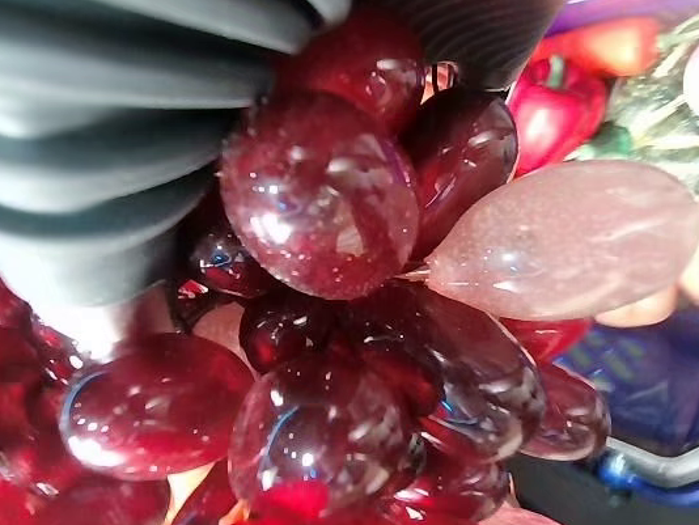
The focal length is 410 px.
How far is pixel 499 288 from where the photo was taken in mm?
76

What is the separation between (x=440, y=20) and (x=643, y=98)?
1.280ft

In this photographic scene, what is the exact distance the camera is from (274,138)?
6.1 cm

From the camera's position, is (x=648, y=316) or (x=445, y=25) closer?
(x=445, y=25)

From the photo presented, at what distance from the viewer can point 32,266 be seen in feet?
0.201

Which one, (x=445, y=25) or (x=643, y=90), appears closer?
(x=445, y=25)

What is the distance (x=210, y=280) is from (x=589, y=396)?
0.087m

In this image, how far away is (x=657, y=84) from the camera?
358 millimetres

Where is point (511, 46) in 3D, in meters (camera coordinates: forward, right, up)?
(0.080, 0.029, 0.039)

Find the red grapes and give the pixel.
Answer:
(322, 212)

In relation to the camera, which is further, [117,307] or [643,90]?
[643,90]

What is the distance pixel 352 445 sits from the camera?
0.064 metres

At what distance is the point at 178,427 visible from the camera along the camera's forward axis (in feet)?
0.237

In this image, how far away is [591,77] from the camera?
370 mm

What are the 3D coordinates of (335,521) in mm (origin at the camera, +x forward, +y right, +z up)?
(63, -2, -41)

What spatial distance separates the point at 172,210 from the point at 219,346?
2.7cm

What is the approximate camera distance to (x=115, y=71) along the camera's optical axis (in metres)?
0.052

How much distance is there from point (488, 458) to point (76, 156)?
0.265ft
